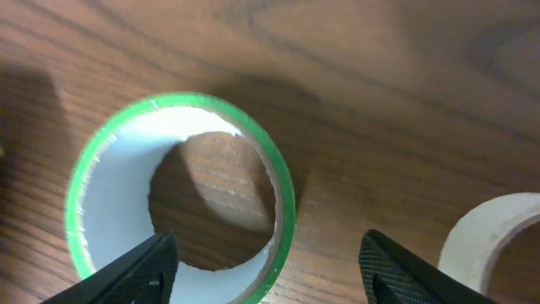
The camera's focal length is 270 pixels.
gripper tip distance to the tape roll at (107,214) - 7.5cm
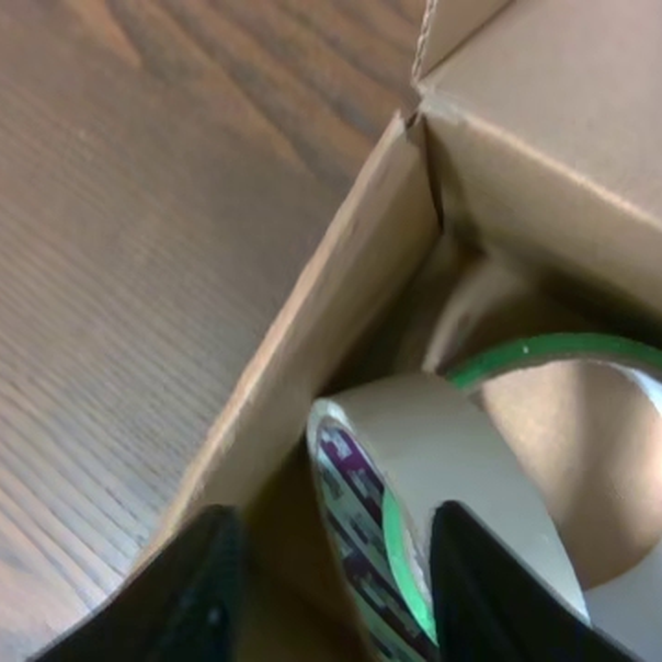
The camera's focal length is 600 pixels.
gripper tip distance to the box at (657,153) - 8.4cm
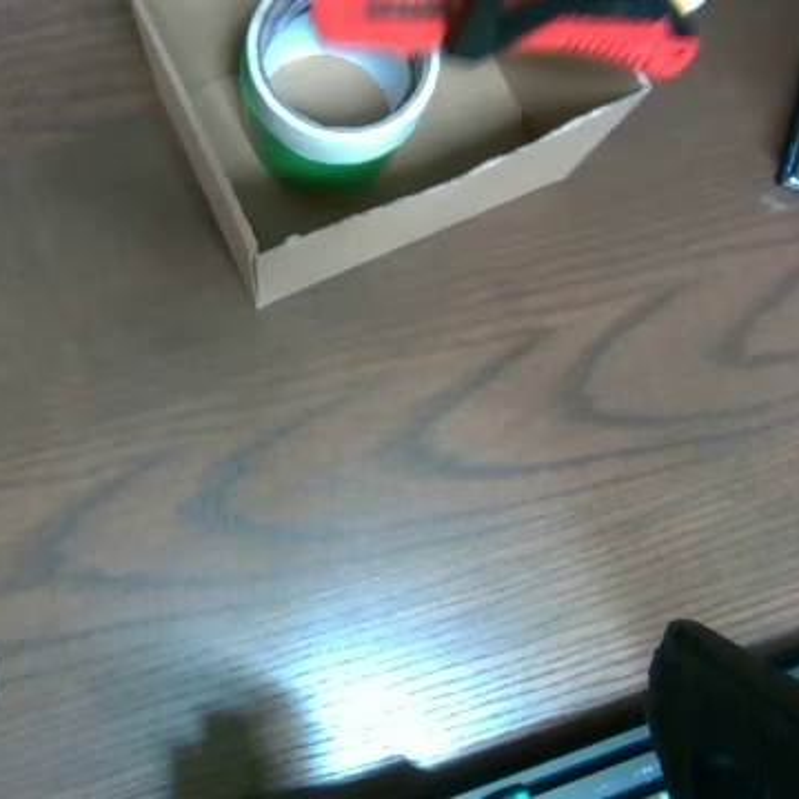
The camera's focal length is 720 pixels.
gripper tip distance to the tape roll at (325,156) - 28.3cm
